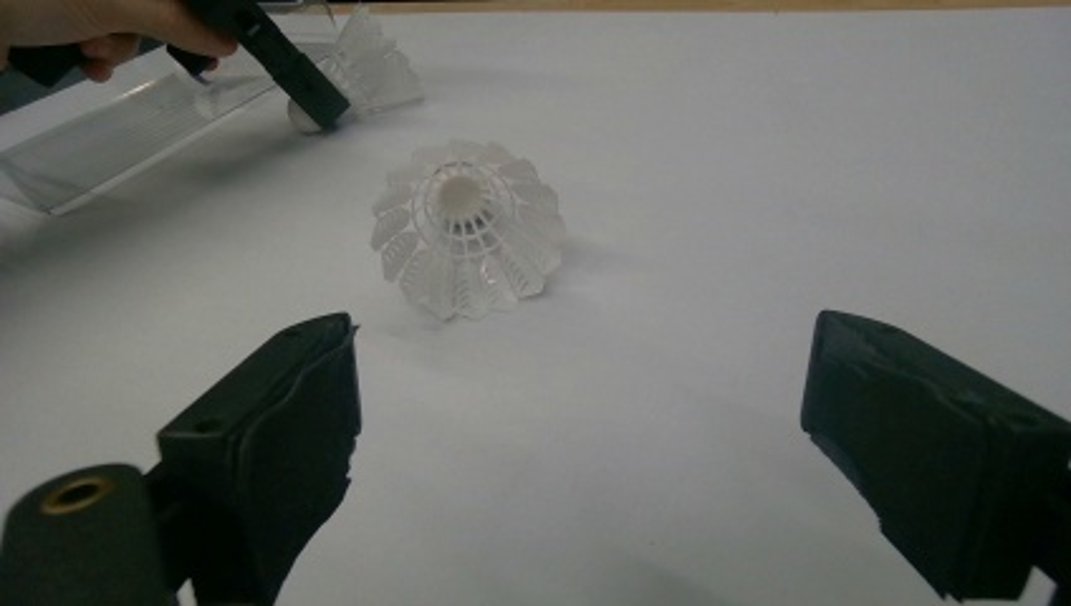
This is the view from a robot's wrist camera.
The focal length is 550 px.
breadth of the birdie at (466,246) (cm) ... 6.5
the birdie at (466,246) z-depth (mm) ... 193
